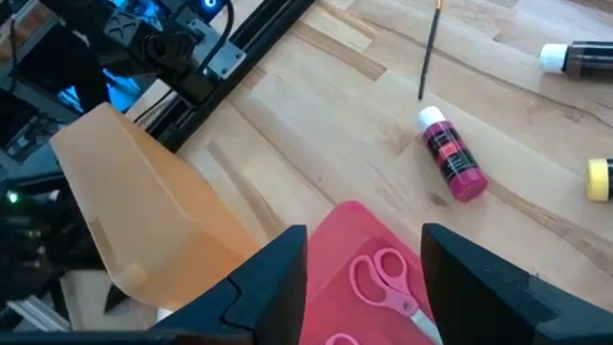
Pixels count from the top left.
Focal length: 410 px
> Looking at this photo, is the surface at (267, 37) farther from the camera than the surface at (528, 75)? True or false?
True.
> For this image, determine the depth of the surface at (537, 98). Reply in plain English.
384 millimeters or so.
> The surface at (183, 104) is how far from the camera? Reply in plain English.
It's 641 millimeters away.
